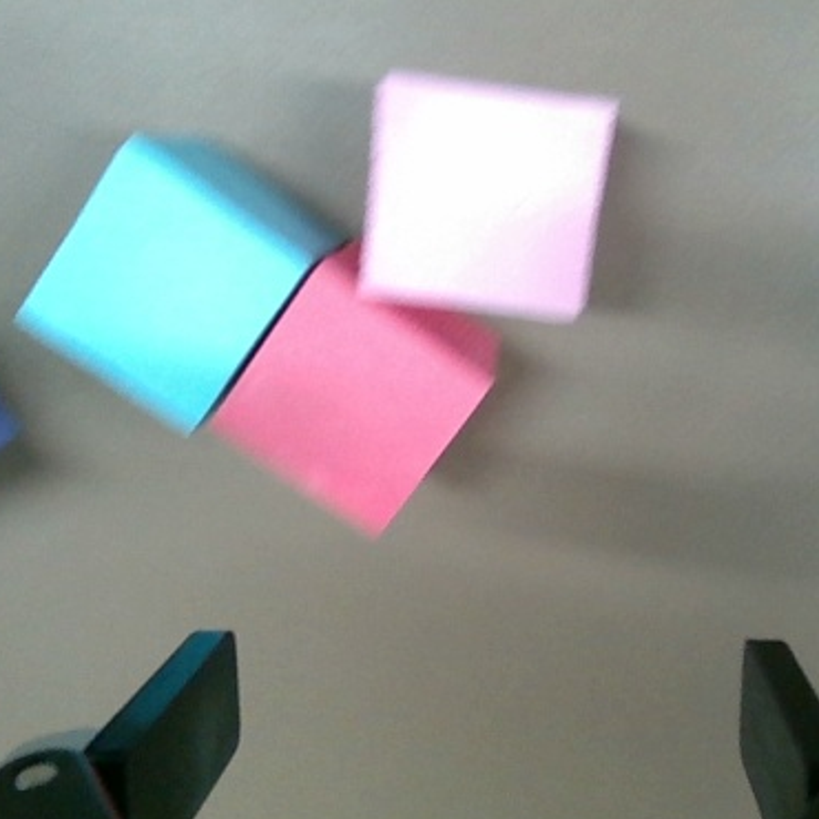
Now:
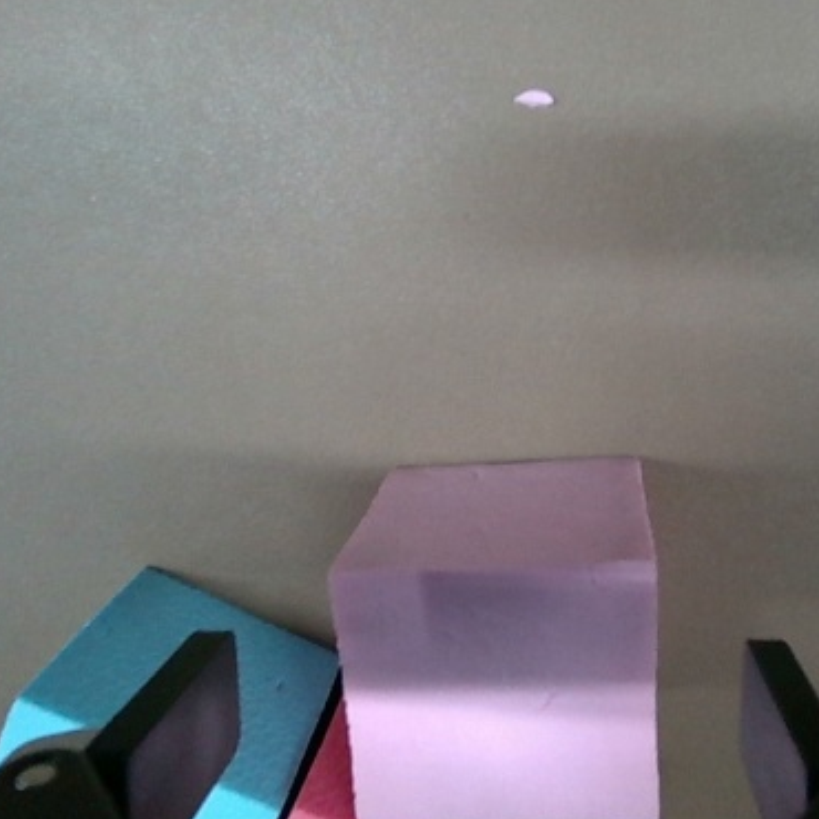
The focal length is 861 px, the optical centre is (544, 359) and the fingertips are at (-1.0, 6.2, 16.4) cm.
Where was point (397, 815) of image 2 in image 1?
[397, 274]
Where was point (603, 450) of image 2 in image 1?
[588, 87]
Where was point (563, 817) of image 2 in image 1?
[514, 299]
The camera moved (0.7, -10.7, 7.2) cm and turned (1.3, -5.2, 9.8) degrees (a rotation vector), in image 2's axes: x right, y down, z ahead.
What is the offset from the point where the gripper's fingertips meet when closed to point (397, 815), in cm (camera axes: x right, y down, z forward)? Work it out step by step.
In image 1: (397, 274)
Lens distortion: small
Corrected for the turn = (397, 274) rotated by (-1.3, 5.2, -9.8) degrees = (466, 314)
Shift in y = 314 - 815 = -501 px
Pixels from centre = 314 - 359 = -45 px
Depth = (focal length × move down - pixels from centre × move ahead) / shift = (861 × (-10.7) - (-45) × 7.2) / (-501) = (-9212.7 - (-324)) / (-501) = -8888.7 / (-501) = 17.7 cm
Right of the camera = (x - centre x) × depth / focal length = (397 - 544) × 17.7 / 861 = -3.0 cm
Down from the camera = (y - centre y) × depth / focal length = (815 - 359) × 17.7 / 861 = 9.4 cm
Offset = (right, down, depth) - fingertips = (-3.0, 9.4, 17.7) - (-1.0, 6.2, 16.4) = (-2.0, 3.2, 1.3) cm
Would the fingertips close on that exact spot? no
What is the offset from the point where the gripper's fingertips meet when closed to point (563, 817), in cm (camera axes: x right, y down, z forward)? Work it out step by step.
In image 1: (514, 299)
Lens distortion: small
Corrected for the turn = (514, 299) rotated by (-1.3, 5.2, -9.8) degrees = (584, 318)
Shift in y = 318 - 817 = -499 px
Pixels from centre = 318 - 359 = -41 px
Depth = (focal length × move down - pixels from centre × move ahead) / shift = (861 × (-10.7) - (-41) × 7.2) / (-499) = (-9212.7 - (-295.2)) / (-499) = -8917.5 / (-499) = 17.9 cm
Right of the camera = (x - centre x) × depth / focal length = (563 - 544) × 17.9 / 861 = 0.4 cm
Down from the camera = (y - centre y) × depth / focal length = (817 - 359) × 17.9 / 861 = 9.5 cm
Offset = (right, down, depth) - fingertips = (0.4, 9.5, 17.9) - (-1.0, 6.2, 16.4) = (1.4, 3.3, 1.5) cm
Would the fingertips close on that exact spot? no
